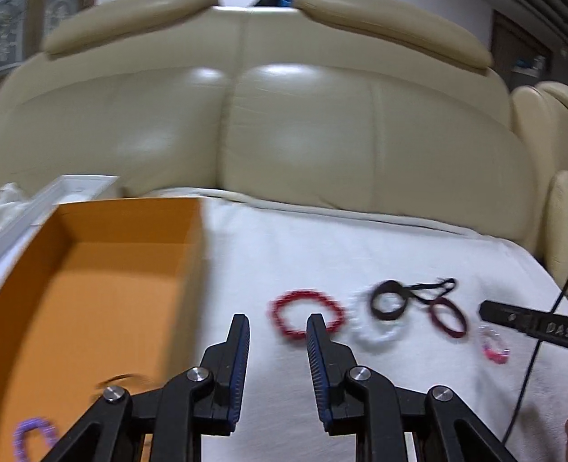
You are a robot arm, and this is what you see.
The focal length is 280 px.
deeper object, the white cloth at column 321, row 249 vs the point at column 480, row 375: The white cloth at column 321, row 249
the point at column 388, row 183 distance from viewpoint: 40.2 cm
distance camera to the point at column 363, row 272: 29.8 cm
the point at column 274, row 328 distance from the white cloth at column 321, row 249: 13.2 cm
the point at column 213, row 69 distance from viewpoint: 48.7 cm
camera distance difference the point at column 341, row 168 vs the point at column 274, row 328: 17.8 cm
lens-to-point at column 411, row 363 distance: 20.1 cm
